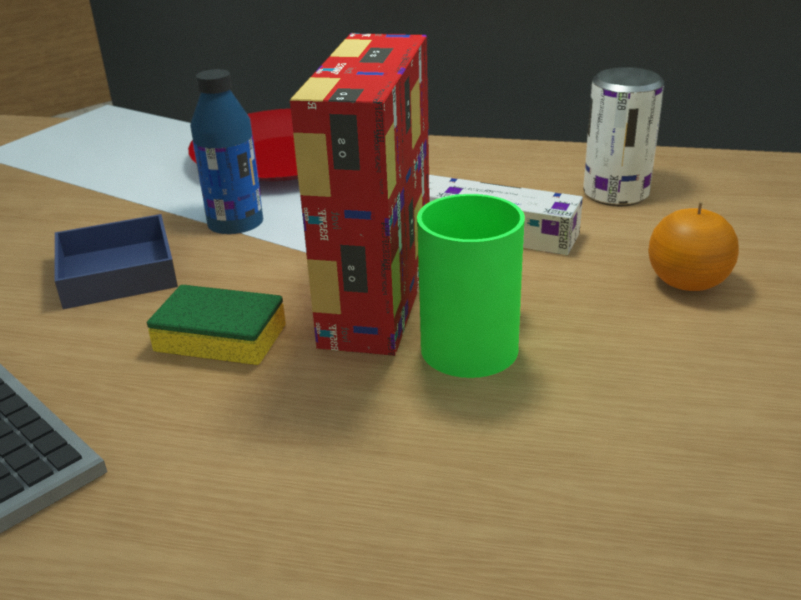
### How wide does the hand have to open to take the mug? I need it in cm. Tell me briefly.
About 7.1 cm, judging by the image.

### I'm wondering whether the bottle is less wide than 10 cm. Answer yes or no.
Yes.

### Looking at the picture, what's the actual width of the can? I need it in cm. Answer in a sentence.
That'd be about 6.4 cm.

